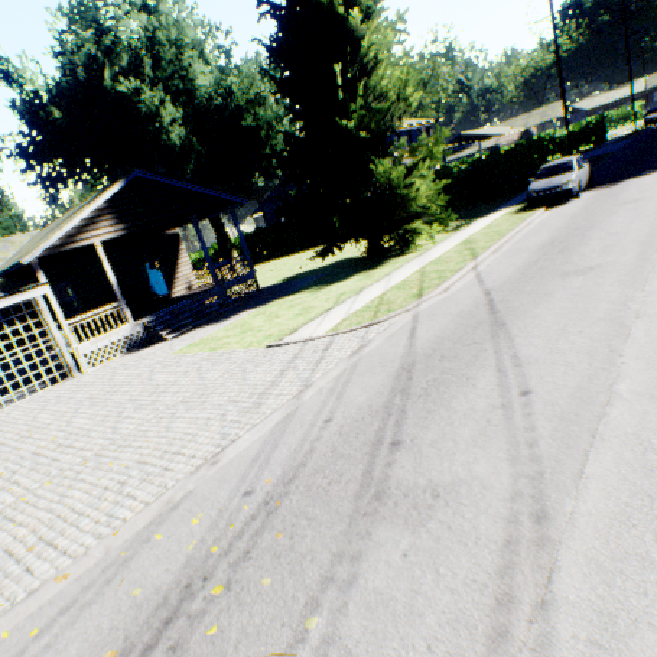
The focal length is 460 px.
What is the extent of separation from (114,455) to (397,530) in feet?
19.3

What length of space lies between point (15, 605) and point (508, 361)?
704 centimetres

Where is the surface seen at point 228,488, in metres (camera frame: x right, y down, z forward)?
(-1.30, 2.08, 5.75)

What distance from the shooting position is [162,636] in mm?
3685

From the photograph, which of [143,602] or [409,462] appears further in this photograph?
[409,462]

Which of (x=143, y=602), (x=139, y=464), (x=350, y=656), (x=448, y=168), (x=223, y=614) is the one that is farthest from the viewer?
(x=448, y=168)

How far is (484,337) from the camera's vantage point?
8343 millimetres

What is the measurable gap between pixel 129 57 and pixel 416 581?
36.4 meters

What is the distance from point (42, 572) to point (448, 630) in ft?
15.4

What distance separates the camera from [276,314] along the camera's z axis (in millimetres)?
16672

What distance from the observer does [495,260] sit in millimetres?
14171

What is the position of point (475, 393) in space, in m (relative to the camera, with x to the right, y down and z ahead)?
(1.98, 0.91, 6.40)

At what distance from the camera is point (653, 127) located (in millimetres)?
52256

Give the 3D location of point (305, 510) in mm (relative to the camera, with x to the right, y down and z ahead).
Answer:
(-259, 1989, 4881)

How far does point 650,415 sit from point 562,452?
1028mm

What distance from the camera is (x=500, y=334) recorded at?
325 inches

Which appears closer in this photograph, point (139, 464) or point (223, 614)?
point (223, 614)

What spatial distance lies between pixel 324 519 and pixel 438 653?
1.85 metres

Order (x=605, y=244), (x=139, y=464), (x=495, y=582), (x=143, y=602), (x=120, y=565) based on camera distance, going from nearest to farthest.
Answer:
(x=495, y=582)
(x=143, y=602)
(x=120, y=565)
(x=139, y=464)
(x=605, y=244)

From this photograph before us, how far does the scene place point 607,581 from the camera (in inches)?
127

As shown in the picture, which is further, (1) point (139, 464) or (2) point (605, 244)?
(2) point (605, 244)

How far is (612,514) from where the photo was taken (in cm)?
377

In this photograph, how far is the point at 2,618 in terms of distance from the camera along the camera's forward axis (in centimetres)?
443
